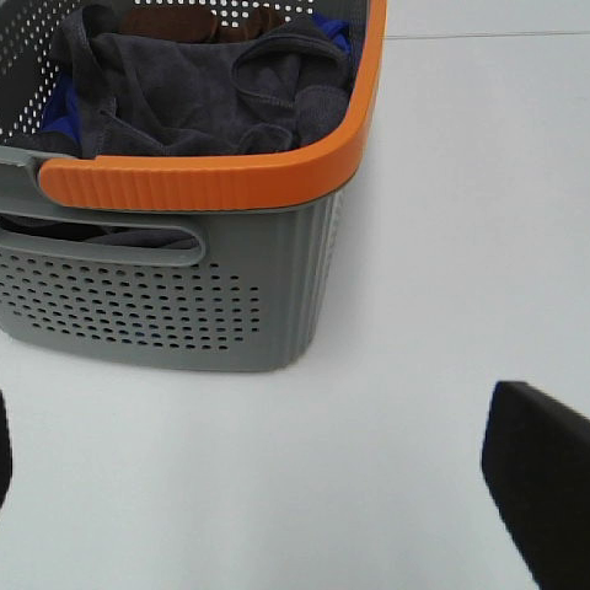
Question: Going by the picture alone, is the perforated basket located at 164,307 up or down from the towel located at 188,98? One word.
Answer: down

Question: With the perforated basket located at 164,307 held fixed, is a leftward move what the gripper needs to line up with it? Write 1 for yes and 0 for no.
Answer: 1

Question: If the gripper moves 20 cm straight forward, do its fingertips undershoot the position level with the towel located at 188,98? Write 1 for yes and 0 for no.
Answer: 1

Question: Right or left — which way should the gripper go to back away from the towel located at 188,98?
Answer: right

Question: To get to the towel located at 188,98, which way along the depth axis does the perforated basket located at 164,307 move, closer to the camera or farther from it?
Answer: farther

